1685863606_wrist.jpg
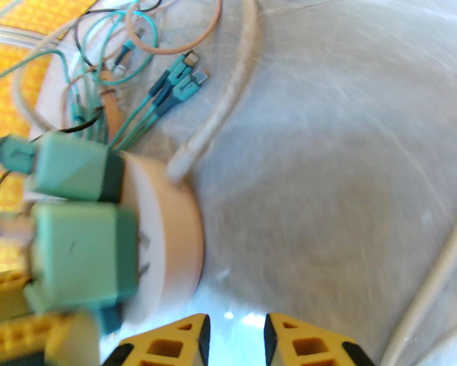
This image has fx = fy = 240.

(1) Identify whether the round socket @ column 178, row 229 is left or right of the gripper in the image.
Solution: left
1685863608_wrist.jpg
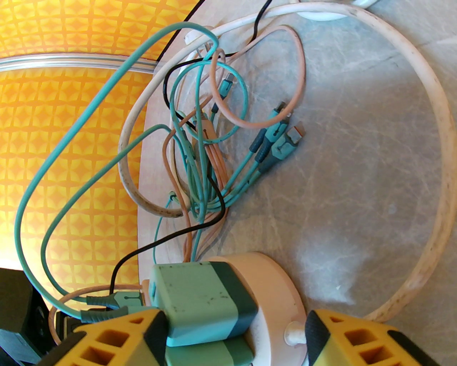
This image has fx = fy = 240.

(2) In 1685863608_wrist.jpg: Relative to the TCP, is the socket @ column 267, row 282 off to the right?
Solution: Yes
